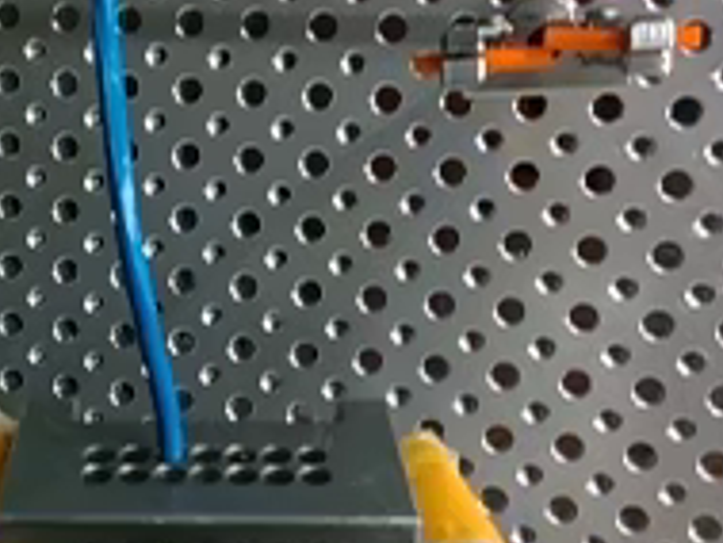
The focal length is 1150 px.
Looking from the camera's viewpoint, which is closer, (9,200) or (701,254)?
(701,254)

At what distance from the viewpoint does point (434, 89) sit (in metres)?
0.337

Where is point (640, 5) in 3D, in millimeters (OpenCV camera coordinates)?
(74, -71, 326)

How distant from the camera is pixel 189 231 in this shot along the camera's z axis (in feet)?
1.171

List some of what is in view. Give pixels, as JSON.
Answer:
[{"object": "dark grey connector block", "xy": [212, 518]}, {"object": "blue cable", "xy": [120, 128]}]

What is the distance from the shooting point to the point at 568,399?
351 millimetres

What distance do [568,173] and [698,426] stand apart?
8.2 centimetres

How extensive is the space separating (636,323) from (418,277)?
0.204ft

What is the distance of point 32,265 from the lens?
365mm

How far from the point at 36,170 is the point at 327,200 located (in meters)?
0.095

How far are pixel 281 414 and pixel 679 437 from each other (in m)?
0.117

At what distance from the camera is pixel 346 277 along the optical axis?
1.155ft

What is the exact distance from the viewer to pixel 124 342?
370 millimetres

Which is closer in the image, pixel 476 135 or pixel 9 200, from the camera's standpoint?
pixel 476 135

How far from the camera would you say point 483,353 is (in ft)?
1.154

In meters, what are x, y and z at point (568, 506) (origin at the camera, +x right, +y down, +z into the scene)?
(0.062, 0.072, 0.362)

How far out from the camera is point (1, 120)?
356mm
